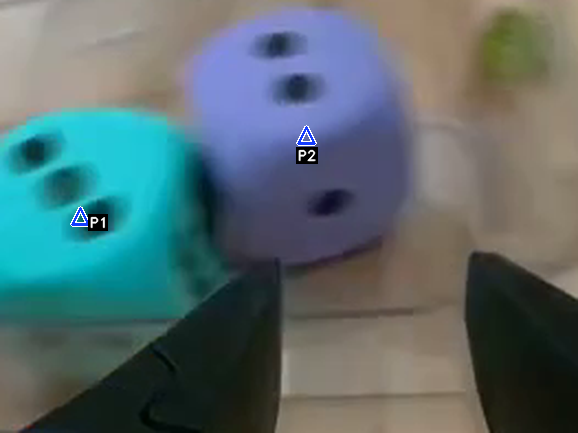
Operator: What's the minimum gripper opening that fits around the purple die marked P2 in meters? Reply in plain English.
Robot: A grasp on the purple die marked P2 requires a jaw opening of about 0.079 m.
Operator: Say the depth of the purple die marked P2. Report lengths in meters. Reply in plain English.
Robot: The picture puts the purple die marked P2 at a depth of 0.262 m.
